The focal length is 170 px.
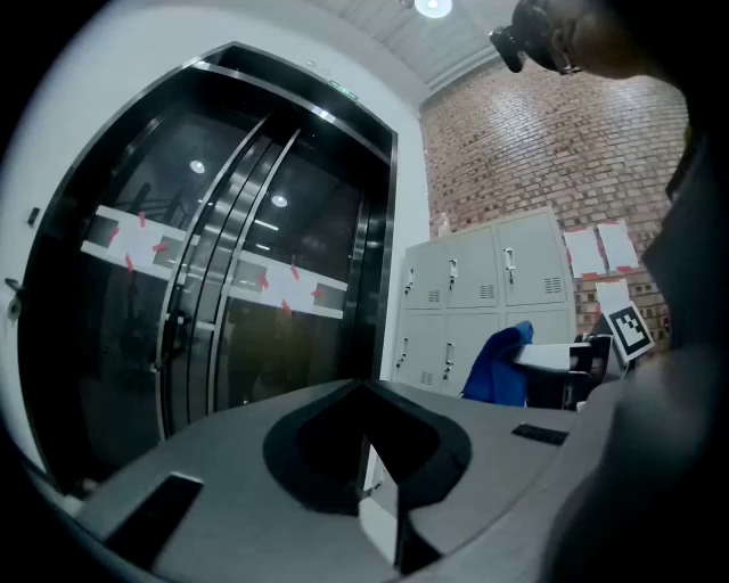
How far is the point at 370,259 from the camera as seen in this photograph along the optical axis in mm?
1163

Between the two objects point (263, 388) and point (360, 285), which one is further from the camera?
point (360, 285)

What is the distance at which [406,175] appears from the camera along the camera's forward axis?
1463 millimetres

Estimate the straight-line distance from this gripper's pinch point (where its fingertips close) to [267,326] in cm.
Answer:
86.1

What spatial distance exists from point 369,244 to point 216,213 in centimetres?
95.2

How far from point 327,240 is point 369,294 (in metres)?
0.44

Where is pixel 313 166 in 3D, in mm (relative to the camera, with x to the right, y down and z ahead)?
(-363, -890, 1043)

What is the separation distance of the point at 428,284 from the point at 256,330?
965 millimetres

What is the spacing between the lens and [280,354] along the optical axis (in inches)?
32.22

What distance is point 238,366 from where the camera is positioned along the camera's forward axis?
678mm

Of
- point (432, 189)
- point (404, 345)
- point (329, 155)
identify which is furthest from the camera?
point (432, 189)

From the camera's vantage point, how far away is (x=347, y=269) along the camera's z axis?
1.15 metres

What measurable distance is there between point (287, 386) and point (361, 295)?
707 mm

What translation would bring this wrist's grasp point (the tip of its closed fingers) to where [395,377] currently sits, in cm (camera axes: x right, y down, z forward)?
(18.2, 47.5, 87.4)

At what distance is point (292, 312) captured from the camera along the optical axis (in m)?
0.89

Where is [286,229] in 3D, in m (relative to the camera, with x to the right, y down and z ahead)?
(-0.451, -0.358, 0.910)

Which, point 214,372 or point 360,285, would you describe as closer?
point 214,372

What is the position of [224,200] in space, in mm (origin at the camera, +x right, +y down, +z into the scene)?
(-714, -464, 677)

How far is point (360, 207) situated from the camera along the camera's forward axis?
4.198 feet

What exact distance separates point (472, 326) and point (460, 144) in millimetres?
2008

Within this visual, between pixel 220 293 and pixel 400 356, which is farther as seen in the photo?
pixel 400 356

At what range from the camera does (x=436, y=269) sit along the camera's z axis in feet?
3.12

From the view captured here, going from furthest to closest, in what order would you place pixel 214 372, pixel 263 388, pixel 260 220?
pixel 260 220
pixel 263 388
pixel 214 372

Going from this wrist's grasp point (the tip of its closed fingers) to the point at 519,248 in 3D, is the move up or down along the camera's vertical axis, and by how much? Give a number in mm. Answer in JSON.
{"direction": "up", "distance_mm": 247}

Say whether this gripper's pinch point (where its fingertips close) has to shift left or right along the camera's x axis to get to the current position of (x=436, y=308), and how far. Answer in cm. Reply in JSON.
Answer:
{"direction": "right", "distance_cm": 38.6}

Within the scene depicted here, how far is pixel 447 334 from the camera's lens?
2.676 feet

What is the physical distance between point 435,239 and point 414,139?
187.5cm
